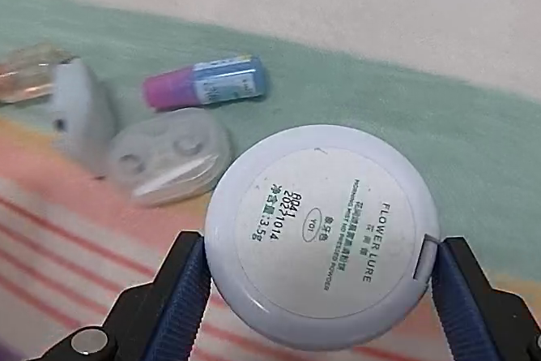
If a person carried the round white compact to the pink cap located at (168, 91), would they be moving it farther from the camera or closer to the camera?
farther
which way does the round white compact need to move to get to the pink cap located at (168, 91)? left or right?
left
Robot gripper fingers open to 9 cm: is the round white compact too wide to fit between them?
no
